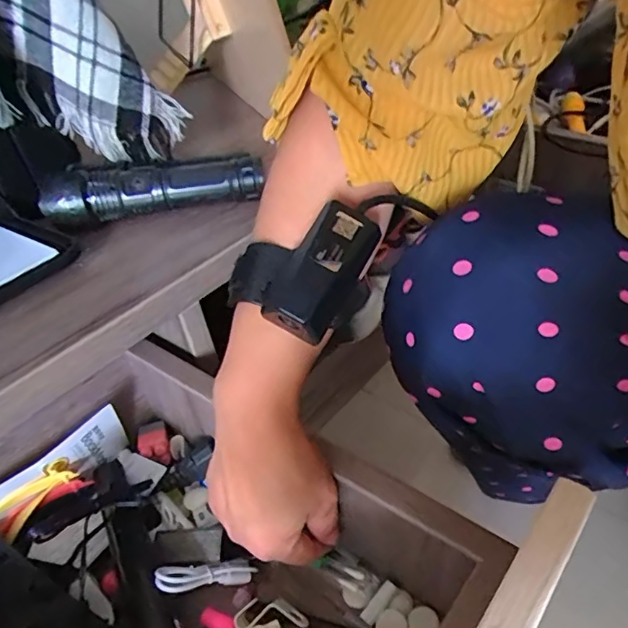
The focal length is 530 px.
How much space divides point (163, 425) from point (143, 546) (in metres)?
0.110

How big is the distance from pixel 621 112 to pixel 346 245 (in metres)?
0.126

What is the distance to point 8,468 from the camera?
15.46 inches

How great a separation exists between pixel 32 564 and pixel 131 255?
0.234 m

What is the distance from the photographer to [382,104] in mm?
297

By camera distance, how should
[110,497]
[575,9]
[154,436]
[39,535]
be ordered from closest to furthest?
[575,9], [39,535], [110,497], [154,436]

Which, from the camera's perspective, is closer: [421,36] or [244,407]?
[421,36]

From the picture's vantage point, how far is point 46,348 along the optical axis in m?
0.326

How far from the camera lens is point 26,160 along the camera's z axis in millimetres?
448

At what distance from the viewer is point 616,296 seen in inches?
9.73

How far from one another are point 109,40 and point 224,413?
0.309 meters

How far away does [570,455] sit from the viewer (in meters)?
0.252

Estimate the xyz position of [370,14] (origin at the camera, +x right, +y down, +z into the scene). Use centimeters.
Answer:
(2.8, -14.0, 26.6)

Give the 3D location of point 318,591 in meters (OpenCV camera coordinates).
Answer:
(0.003, 0.195, 0.350)

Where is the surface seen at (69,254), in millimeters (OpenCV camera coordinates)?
(-170, -39, 388)

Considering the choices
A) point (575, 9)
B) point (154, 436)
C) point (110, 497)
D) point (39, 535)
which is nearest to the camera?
point (575, 9)

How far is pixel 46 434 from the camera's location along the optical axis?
41.0 cm

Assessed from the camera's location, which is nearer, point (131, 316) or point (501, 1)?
point (501, 1)

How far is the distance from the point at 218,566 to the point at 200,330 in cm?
17.8

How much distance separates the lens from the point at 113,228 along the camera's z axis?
17.18 inches

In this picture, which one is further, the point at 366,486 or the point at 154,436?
the point at 154,436

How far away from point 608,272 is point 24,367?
320 mm

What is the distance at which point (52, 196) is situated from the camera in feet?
1.387
